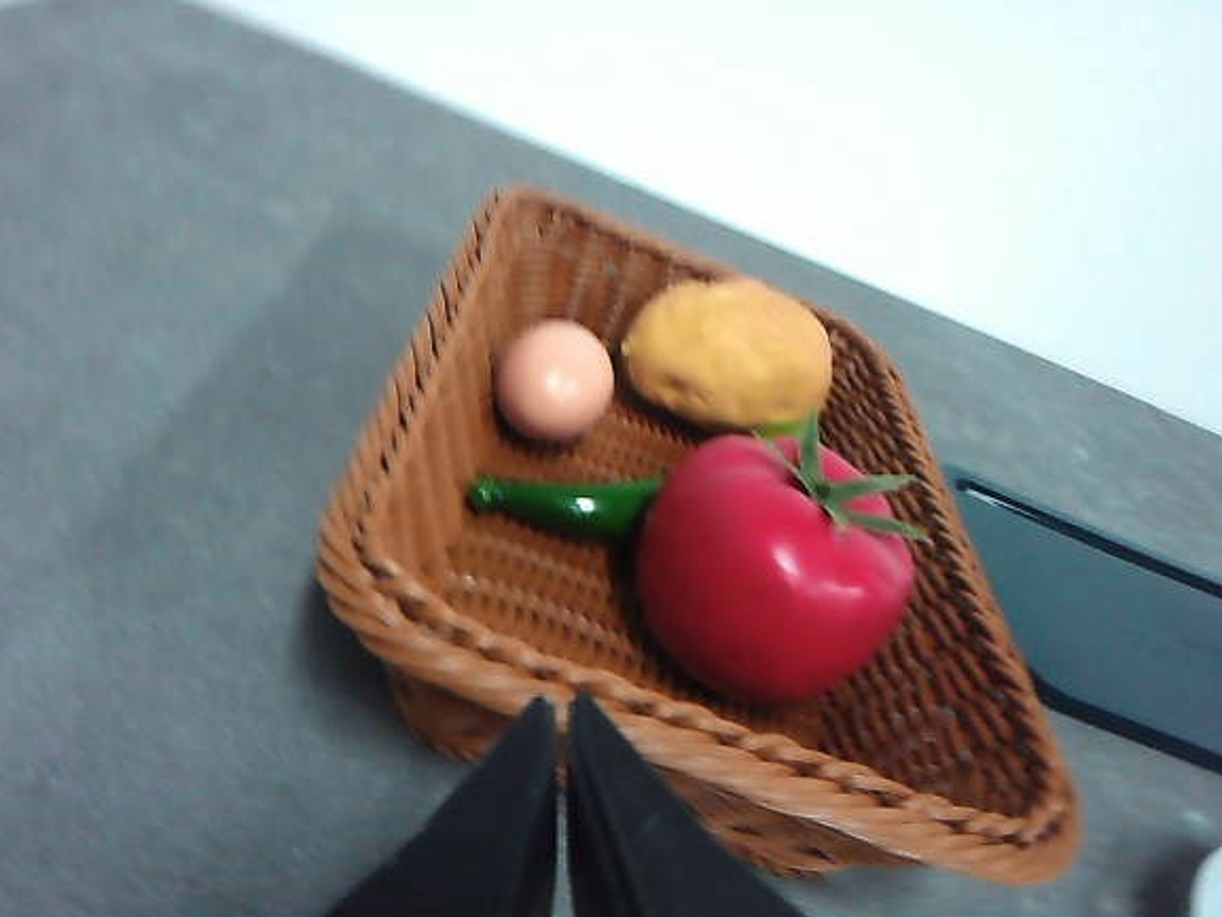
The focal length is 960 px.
Out of the green pepper and the orange fruit at 727,350, which is closer in?
The green pepper.
How much distance lies between the pale pink fruit at 558,382 and the basket at 505,596, point to point?
8.6 centimetres.
Do you know how wide the pale pink fruit at 558,382 is?
4.5 centimetres.
Need to know the nearer one: the basket or the tomato.
The tomato.
